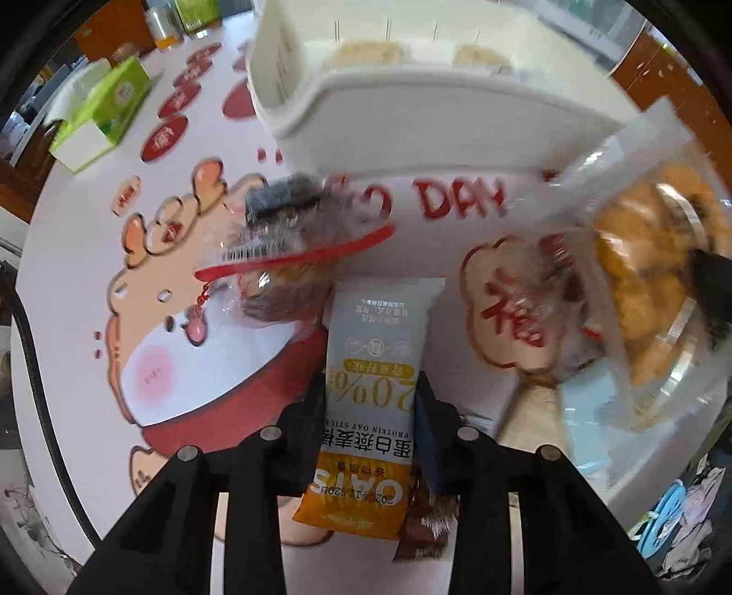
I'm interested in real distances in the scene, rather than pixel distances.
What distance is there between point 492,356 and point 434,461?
97mm

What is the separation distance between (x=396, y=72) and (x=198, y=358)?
0.586 feet

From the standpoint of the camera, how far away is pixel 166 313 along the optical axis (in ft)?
0.486

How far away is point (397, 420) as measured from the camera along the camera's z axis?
0.104 m

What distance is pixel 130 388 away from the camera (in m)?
0.137

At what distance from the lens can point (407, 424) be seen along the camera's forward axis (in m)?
0.102

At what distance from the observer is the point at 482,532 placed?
0.141 feet

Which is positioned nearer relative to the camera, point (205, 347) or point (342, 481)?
point (342, 481)

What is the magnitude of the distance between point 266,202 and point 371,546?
0.198 metres

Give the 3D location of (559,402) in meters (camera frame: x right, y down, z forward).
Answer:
(0.112, 0.053, 0.126)

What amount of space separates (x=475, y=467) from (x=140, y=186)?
0.288 m

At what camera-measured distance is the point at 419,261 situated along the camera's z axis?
16.0 cm

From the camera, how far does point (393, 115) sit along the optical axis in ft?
0.373

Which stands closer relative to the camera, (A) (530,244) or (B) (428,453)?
(B) (428,453)

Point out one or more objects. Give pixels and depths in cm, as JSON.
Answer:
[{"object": "red strip", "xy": [284, 256], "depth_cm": 9.9}]

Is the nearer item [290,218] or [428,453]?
[428,453]

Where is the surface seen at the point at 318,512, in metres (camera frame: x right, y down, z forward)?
(-0.019, 0.082, 0.091)

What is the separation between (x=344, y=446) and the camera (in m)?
0.103
